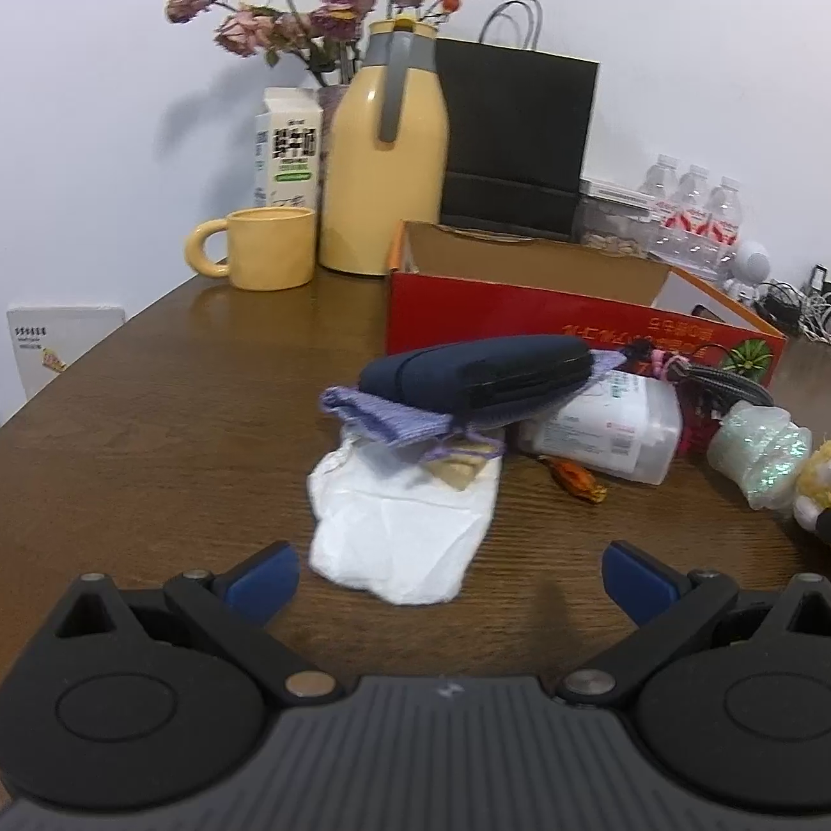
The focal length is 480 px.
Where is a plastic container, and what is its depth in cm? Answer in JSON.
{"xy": [622, 425], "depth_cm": 23.0}
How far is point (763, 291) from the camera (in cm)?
72.7
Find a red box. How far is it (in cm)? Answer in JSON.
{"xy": [456, 284], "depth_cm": 29.7}
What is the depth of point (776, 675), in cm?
5.1
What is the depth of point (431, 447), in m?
0.20
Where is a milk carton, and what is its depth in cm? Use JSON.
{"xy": [289, 125], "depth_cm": 49.3}
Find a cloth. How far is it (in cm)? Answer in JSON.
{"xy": [396, 532], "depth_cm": 18.8}
